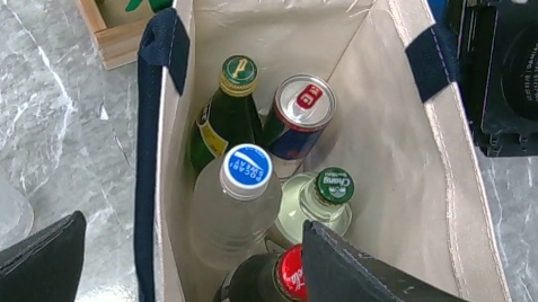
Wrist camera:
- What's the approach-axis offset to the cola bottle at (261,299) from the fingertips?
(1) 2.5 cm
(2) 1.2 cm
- (1)
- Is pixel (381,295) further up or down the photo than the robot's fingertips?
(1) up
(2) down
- (2)
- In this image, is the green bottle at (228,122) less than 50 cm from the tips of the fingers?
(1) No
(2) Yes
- (2)
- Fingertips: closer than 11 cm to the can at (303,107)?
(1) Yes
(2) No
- (2)
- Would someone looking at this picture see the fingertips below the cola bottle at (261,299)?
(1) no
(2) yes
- (1)
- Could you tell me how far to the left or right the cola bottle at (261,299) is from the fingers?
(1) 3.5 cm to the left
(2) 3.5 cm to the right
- (2)
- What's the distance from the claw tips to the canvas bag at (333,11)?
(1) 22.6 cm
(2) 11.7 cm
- (1)
